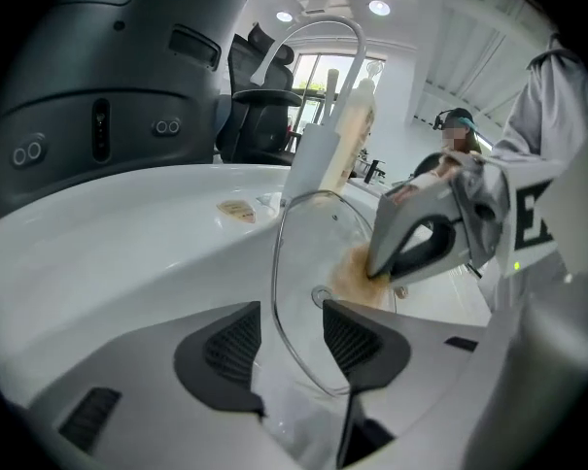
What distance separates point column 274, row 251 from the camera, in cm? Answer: 18 centimeters.
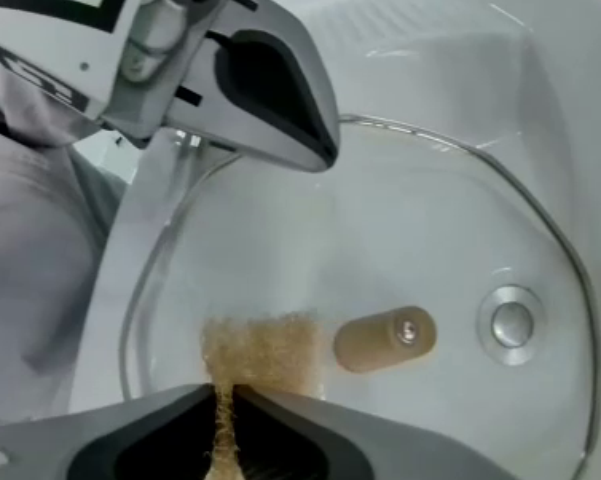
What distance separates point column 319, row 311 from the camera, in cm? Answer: 22 centimeters.
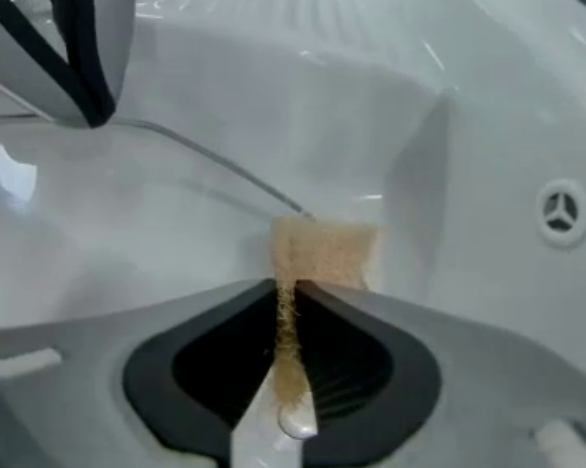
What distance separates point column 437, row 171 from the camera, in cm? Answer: 15 centimeters.
